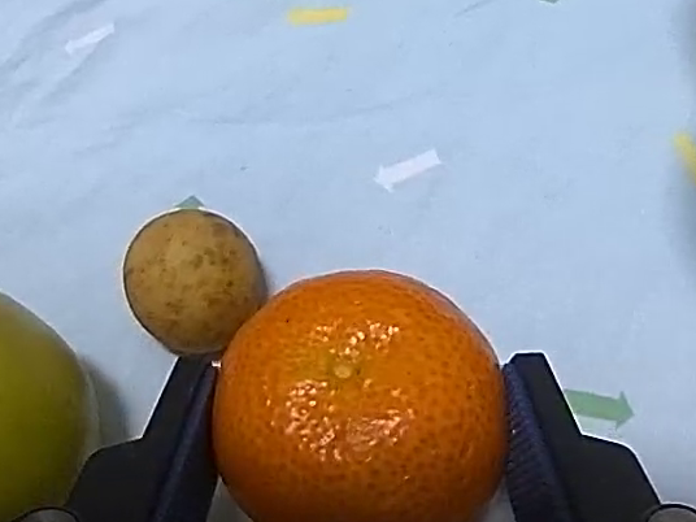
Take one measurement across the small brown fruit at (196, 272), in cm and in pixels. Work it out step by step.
Actual size: about 2.6 cm
Opposite edges: (146, 333), (236, 225)
Apparent size = sqrt((236 - 146)^2 + (333 - 225)^2) = 141 px
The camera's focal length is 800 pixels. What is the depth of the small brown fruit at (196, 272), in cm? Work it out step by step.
Depth = focal length * actual size / apparent size = 800 * 2.6 / 141 = 14.8 cm
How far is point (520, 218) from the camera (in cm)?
16.0
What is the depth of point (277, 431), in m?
0.101
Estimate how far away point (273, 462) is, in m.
0.100
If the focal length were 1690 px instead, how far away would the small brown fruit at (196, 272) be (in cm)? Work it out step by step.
Depth = focal length * actual size / apparent size = 1690 * 2.6 / 141 = 31.2 cm
